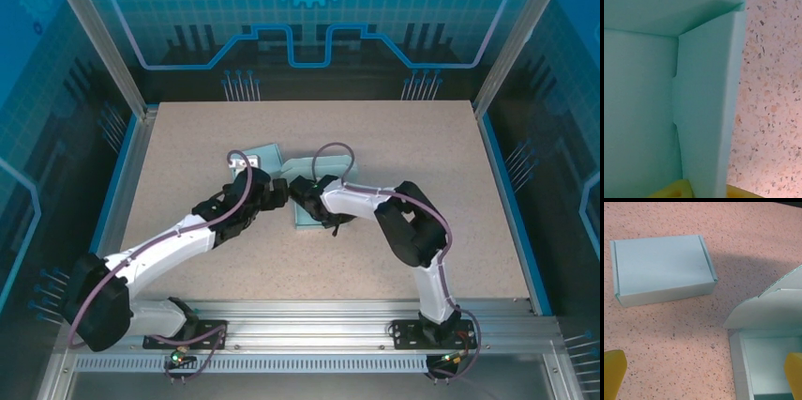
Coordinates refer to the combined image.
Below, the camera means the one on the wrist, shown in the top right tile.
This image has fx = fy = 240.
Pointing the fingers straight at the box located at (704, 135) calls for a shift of 0.1 centimeters to the left and 3.2 centimeters up.
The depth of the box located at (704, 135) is 7.3 centimeters.
